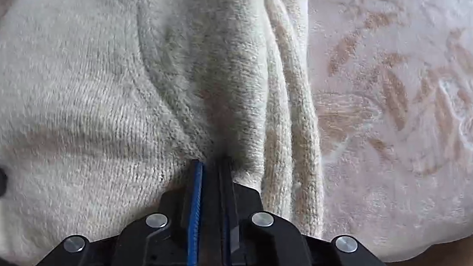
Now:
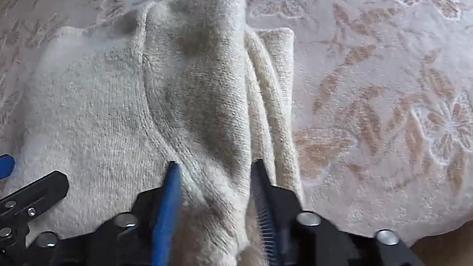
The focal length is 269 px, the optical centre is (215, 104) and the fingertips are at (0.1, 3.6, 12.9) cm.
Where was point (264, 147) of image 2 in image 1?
[280, 108]
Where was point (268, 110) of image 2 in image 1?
[285, 62]
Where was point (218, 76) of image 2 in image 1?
[235, 10]
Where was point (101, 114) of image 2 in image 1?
[77, 55]
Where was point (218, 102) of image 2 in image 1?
[235, 41]
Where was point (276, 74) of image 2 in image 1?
[292, 24]
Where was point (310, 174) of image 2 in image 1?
[324, 147]
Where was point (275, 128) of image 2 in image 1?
[293, 85]
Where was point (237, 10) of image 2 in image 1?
out of view
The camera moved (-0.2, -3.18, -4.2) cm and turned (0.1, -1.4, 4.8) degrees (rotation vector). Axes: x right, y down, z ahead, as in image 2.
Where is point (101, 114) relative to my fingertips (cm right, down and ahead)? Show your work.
In image 1: (77, 55)
Lens distortion: too large to triangulate
Estimated depth ≈ 17.8 cm
Right of the camera ≈ -8.1 cm
Down from the camera ≈ 0.8 cm
Offset = (right, down, depth) - fingertips = (-8.1, 0.8, 17.8) - (0.1, 3.6, 12.9) = (-8.2, -2.8, 4.9) cm
Would the fingertips close on that exact spot? no
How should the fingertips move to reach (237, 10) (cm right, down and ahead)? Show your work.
In image 1: out of view, so can't triangulate
Estimated depth ≈ 18.2 cm
Right of the camera ≈ 1.5 cm
Down from the camera ≈ -6.7 cm
Offset = (right, down, depth) - fingertips = (1.5, -6.7, 18.2) - (0.1, 3.6, 12.9) = (1.4, -10.3, 5.3) cm
Would the fingertips close on that exact spot? no
